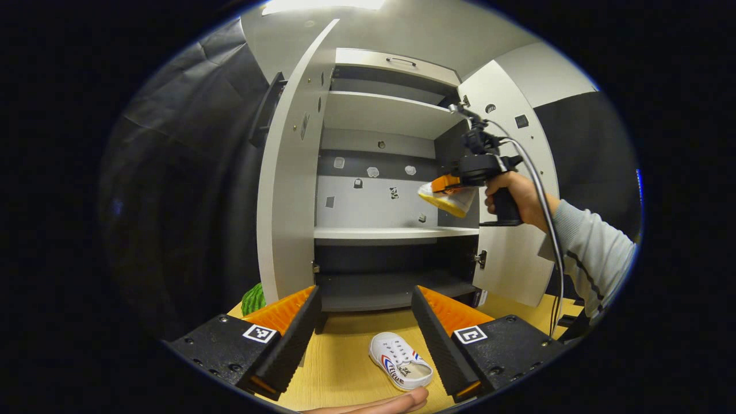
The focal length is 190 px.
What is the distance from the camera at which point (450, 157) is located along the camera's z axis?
0.610 metres

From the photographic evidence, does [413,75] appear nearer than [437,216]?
Yes

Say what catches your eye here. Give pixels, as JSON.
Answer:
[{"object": "white canvas shoe", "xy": [400, 368]}, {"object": "pale wood-grain table", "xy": [339, 368]}]

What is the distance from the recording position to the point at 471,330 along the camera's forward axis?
0.060m

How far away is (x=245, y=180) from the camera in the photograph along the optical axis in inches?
29.10

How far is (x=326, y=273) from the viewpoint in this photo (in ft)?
1.910

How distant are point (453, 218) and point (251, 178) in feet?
3.054

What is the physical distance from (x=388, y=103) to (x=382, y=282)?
24.67 inches

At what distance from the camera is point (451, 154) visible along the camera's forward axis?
23.83 inches

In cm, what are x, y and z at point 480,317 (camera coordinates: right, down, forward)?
(7.1, 7.7, 7.8)

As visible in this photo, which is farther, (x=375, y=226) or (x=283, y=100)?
(x=375, y=226)

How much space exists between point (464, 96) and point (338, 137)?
0.508 meters

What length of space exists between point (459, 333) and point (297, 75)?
0.293m

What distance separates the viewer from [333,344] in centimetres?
31.9

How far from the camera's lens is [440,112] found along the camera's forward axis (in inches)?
19.72

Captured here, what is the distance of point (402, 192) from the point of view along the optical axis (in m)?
0.686

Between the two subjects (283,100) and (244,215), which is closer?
(283,100)

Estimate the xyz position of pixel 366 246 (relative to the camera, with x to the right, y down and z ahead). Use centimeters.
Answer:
(0.0, 15.7, 64.2)
